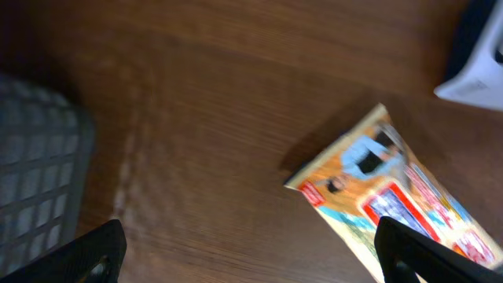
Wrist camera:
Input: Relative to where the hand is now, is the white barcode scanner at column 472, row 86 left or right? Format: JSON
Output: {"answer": "right"}
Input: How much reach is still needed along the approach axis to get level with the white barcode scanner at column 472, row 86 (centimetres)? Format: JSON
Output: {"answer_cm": 18.4}
